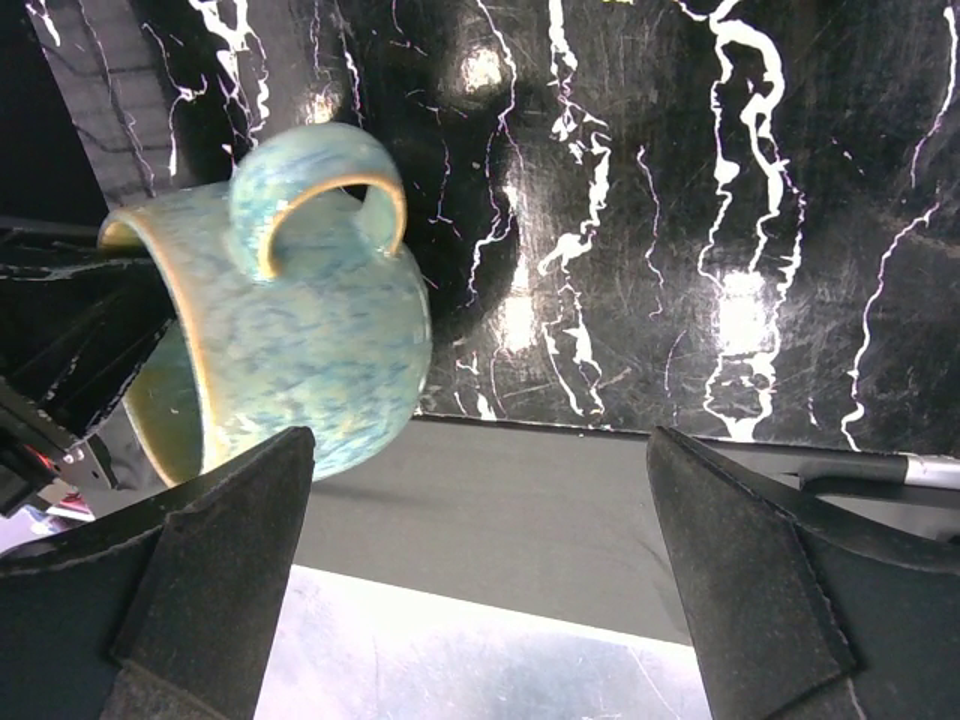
In the approach direction, what's the distance between the fingertips and the mug at (285, 330)? Round it.
Approximately 3 cm.
How far must I translate sideways so my jaws align with the mug at (285, 330)? Round it.
For the mug at (285, 330): 5 cm to the left.
need to line the fingers up with the black strip at (863, 488), which way, left or right?
It's right for the black strip at (863, 488).
Along the approach vector, what's the offset from the TCP to the black strip at (863, 488)? Round it.
Close to 2 cm.
